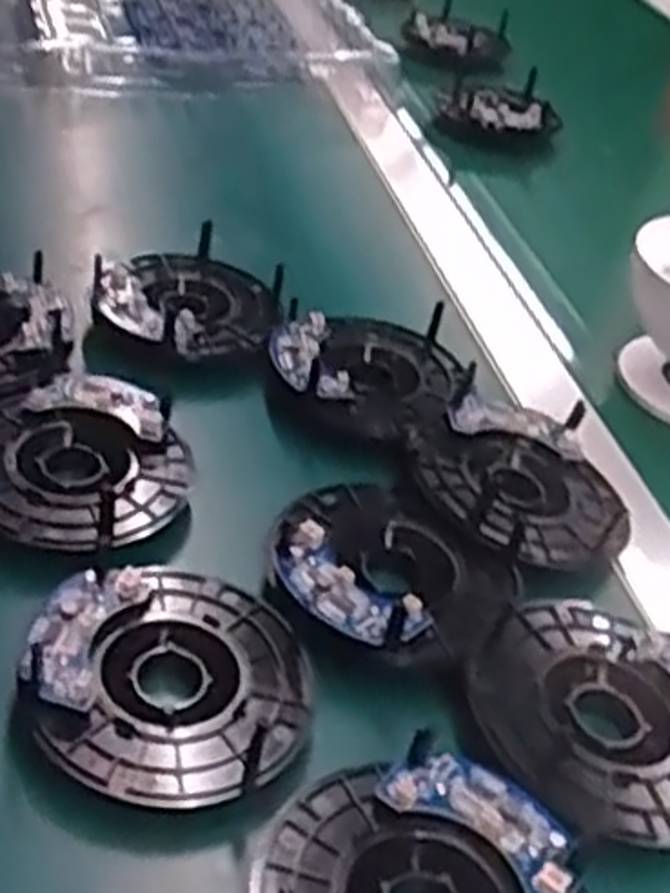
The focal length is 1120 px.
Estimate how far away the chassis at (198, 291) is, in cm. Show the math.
Edge pixels: (92, 288), (282, 288)
Actual size ≈ 10.1 cm
Size in the image = 282 - 92 = 190 px
Distance from the camera = focal length * actual size / size in the image = 1120 * 10.1 / 190 = 59.5 cm
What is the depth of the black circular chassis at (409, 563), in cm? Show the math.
Edge pixels: (283, 510), (485, 637)
Actual size ≈ 9.4 cm
Size in the image = sqrt((485 - 283)^2 + (637 - 510)^2) = 239 px
Distance from the camera = focal length * actual size / size in the image = 1120 * 9.4 / 239 = 44.1 cm
